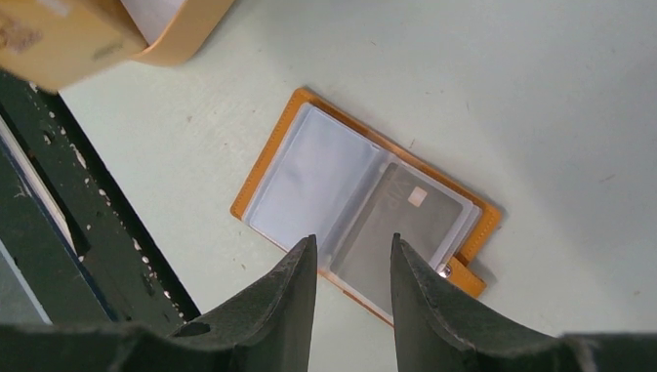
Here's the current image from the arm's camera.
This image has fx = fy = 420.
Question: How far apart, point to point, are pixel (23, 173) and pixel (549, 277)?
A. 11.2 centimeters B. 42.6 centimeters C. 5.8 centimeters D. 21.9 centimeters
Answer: B.

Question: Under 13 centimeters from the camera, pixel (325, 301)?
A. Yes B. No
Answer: B.

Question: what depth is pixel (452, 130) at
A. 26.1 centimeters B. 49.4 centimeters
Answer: A.

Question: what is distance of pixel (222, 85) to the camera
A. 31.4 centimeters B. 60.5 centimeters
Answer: A.

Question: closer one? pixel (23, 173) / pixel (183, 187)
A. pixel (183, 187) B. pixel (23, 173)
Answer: A.

